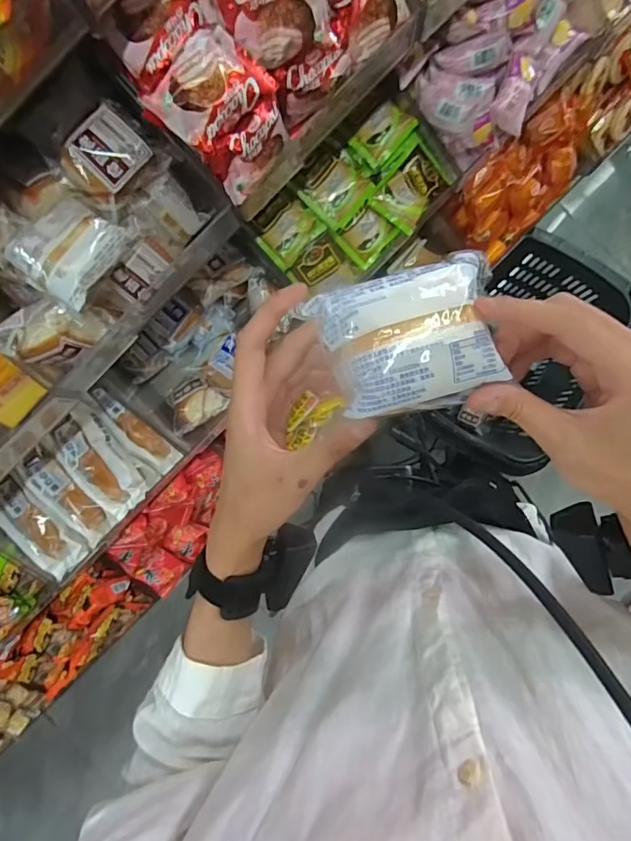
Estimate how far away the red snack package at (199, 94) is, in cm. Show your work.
Edge pixels: (244, 52), (168, 129)
Physical span ≈ 10.4 cm
Span in the image = √((244 - 168)² + (129 - 52)²) = 108 px
Focal length ≈ 490 px
Depth = focal length · physical span / span in the image = 490 · 10.4 / 108 = 47.2 cm
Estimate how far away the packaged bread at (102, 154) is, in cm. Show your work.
Edge pixels: (72, 180), (130, 123)
Physical span ≈ 8.7 cm
Span in the image = √((130 - 72)² + (180 - 123)²) = 81 px
Depth = focal length · physical span / span in the image = 490 · 8.7 / 81 = 52.6 cm
